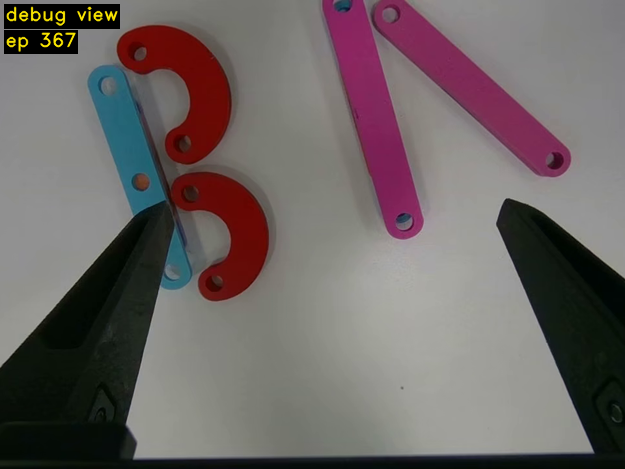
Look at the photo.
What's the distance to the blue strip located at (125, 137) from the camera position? Around 21.2 centimeters.
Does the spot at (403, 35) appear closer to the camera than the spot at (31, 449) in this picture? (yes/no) No.
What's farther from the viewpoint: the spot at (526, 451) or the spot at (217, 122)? Looks like the spot at (526, 451).
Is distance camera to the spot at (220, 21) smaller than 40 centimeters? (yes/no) Yes.
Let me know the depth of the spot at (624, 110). About 21.7 centimeters from the camera.
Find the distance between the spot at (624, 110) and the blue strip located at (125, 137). That's roughly 25.7 centimeters.
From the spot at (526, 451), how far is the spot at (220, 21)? approx 29.8 centimeters
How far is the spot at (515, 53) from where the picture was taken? It's 21.4 centimeters away.
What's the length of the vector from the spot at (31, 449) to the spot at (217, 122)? Around 18.1 centimeters.
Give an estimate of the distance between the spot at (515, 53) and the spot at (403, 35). Somewhere around 5.9 centimeters.
